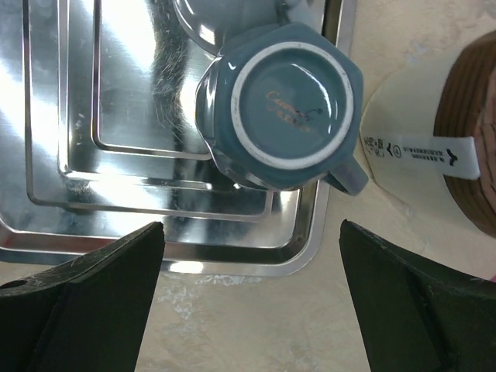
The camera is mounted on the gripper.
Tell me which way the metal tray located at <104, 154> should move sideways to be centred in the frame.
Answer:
right
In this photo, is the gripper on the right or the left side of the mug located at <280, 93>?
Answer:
left
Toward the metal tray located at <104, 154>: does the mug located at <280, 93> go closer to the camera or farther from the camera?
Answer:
farther
